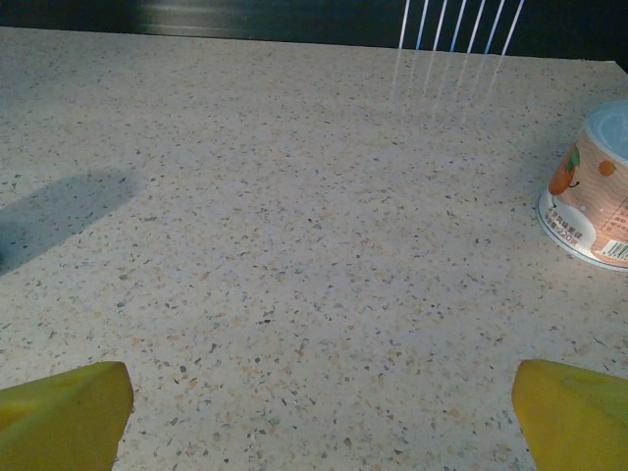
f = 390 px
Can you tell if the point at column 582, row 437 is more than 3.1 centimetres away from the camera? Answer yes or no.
Yes.

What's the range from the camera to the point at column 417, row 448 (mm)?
150

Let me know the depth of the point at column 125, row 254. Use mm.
214

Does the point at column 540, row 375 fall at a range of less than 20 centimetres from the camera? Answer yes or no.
Yes.

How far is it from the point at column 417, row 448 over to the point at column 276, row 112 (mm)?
263

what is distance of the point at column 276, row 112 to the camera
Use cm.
31.9

